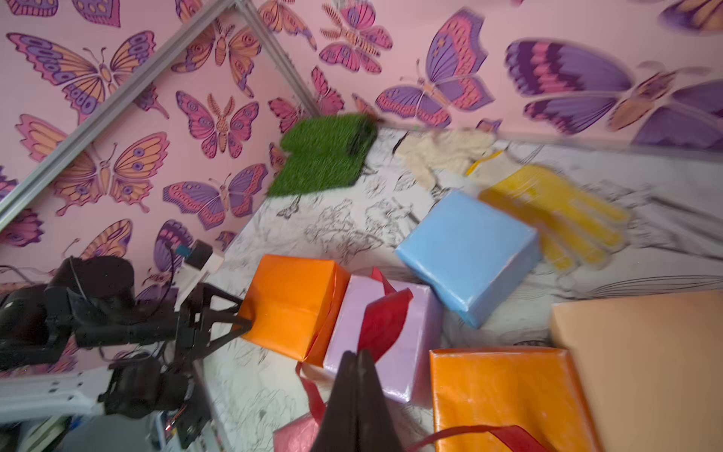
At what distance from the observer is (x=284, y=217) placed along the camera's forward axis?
27.91 inches

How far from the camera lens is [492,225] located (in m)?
0.338

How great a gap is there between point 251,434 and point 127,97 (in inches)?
27.62

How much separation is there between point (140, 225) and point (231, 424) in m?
0.522

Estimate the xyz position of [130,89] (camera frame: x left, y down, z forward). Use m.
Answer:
(0.505, -0.277, 0.570)

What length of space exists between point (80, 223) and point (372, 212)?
0.682 meters

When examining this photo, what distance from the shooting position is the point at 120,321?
1.017ft

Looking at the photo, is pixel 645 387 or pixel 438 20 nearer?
pixel 645 387

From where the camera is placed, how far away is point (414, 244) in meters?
0.380

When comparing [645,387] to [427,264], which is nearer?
[645,387]

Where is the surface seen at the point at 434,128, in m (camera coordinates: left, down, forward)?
(-0.198, -0.216, 0.632)

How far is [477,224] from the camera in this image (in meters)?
0.349

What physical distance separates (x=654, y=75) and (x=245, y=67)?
84.9 centimetres

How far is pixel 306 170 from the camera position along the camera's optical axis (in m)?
0.749

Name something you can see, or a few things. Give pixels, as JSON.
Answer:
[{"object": "red ribbon", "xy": [385, 317]}, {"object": "lilac box", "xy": [395, 351]}]

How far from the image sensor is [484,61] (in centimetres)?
44.0

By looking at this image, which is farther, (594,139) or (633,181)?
(594,139)

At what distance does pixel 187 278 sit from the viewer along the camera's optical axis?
366mm
